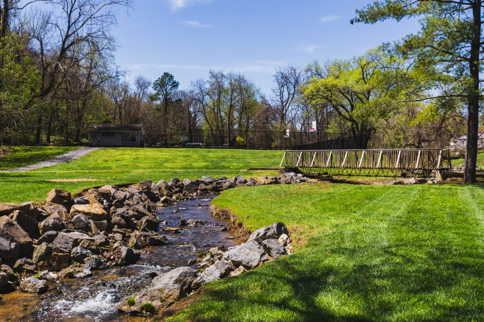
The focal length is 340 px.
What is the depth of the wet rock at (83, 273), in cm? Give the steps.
Endpoints: (73, 276), (91, 271)
Physical span: about 37.8 cm
Span in pixels = sqrt((91 - 73)^2 + (276 - 271)^2) = 19 px
Depth = focal length * physical span / span in pixels = 340 * 37.8 / 19 = 676.4 cm
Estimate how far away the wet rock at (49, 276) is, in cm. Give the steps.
Endpoints: (39, 272), (58, 279)
Physical span: about 38.2 cm
Span in pixels = sqrt((58 - 39)^2 + (279 - 272)^2) = 20 px
Depth = focal length * physical span / span in pixels = 340 * 38.2 / 20 = 649.4 cm
